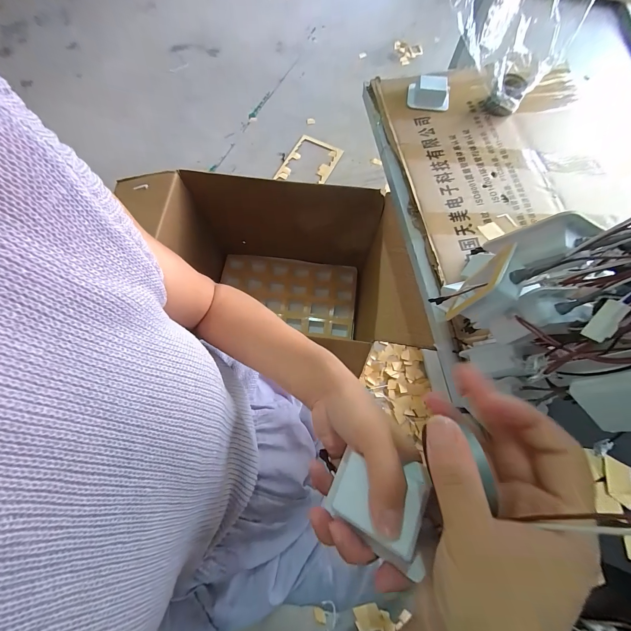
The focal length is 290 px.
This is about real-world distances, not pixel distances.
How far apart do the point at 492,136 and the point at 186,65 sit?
1.599 metres

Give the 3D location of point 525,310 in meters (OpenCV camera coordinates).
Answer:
(0.195, -0.005, 0.264)

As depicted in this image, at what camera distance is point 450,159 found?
528 millimetres

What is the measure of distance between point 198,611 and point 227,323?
1.113 ft

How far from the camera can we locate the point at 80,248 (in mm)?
159

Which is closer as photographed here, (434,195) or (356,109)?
(434,195)

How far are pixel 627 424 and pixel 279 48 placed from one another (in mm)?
2094

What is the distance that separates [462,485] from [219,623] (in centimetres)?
37.6

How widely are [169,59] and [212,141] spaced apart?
0.584 metres

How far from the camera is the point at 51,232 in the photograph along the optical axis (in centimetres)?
14.6

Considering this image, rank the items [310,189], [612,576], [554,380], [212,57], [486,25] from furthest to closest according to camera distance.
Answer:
[212,57], [310,189], [486,25], [612,576], [554,380]

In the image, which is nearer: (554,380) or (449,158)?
(554,380)

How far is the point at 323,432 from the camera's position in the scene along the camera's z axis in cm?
24.4

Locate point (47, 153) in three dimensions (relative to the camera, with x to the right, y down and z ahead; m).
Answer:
(-0.136, -0.082, 0.144)

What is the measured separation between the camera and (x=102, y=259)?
0.169 metres

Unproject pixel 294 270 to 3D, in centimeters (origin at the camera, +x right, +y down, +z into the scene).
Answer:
(-7.8, -16.6, 106.2)

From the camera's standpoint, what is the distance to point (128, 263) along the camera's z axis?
18.3cm

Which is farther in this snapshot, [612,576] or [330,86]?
[330,86]

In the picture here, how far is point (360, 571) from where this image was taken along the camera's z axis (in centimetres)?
37.0

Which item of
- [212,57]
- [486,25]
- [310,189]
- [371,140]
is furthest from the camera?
[212,57]

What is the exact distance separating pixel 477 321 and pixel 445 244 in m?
0.218

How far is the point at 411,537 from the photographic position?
0.166 m

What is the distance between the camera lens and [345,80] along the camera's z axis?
1.406m
